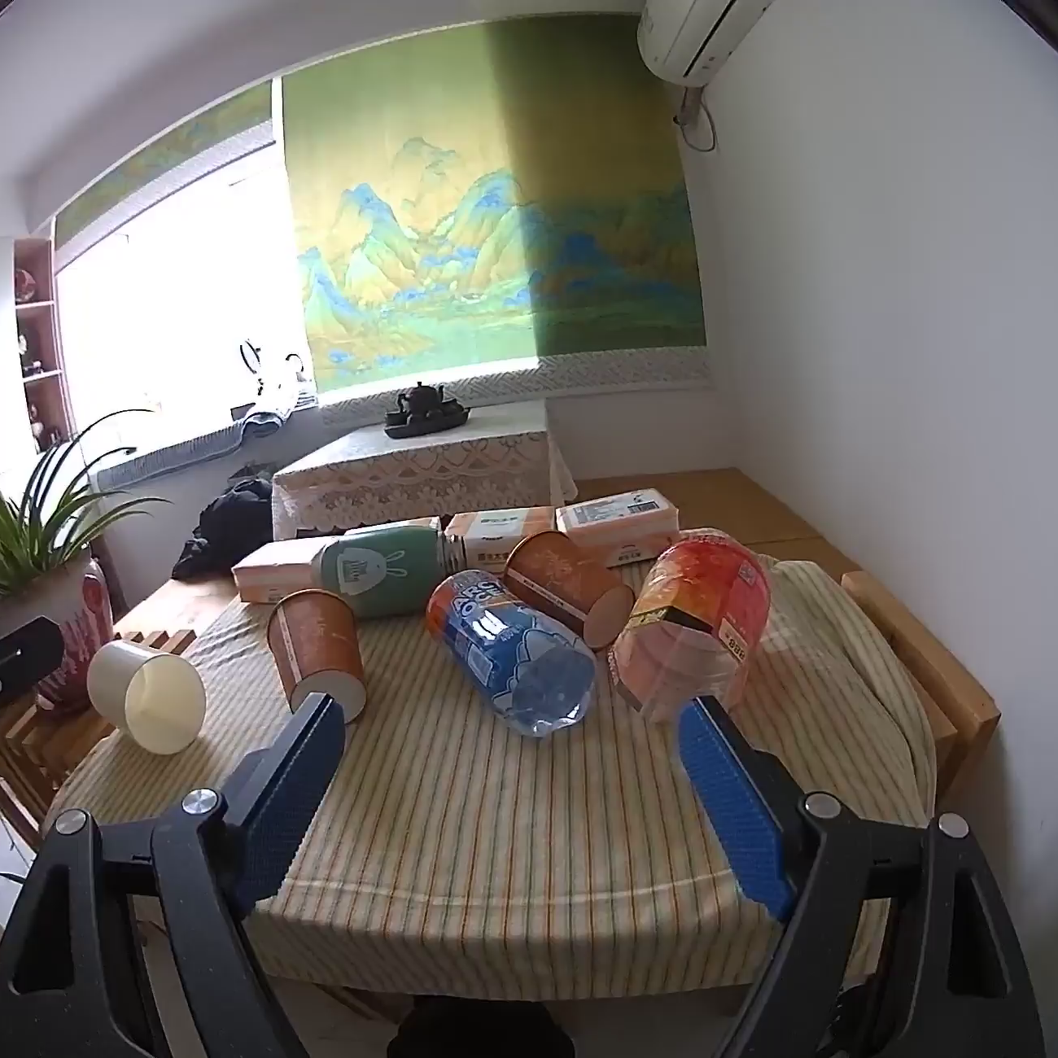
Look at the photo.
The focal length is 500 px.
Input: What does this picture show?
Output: It shows a gripper in front of a table with a striped cloth, where cups, bottles and packs are lying in a room with a painted mountain blind.
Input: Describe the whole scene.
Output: Several cups, bottles and paper-wrapped packs lie on a table covered with a striped cloth, with a gripper's two blue-padded jaws reaching in from the near side. Behind the table there is a lace-covered surface with a dark teapot on it, and a large blind painted with green and blue mountains. A bright window and a leafy plant are on the left, and an air conditioner hangs high on the right.
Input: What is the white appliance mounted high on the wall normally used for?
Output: It is used to cool or heat the air in a room.
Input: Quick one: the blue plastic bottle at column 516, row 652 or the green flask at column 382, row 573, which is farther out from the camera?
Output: The green flask.
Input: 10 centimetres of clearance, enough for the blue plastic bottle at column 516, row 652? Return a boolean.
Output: True
